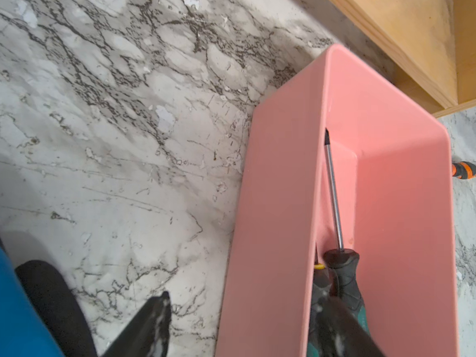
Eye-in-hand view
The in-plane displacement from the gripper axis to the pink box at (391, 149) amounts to 13.8 centimetres right and 2.6 centimetres down.
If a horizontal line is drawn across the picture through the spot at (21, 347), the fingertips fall above it.
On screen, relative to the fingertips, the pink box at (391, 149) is higher.
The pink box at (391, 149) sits 21.9 centimetres from the gripper's fingertips.
